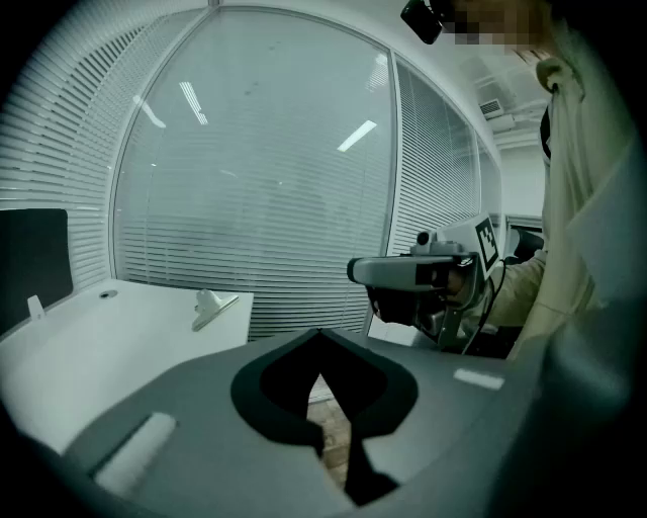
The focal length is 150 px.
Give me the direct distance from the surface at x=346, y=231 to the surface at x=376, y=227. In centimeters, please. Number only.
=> 15.0
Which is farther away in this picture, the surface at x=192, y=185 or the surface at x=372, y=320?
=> surface at x=372, y=320
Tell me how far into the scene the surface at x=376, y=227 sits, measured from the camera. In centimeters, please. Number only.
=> 64.3
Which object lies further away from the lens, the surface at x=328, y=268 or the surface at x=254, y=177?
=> surface at x=328, y=268
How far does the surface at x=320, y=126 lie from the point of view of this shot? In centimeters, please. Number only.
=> 48.5
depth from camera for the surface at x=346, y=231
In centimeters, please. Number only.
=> 60.1
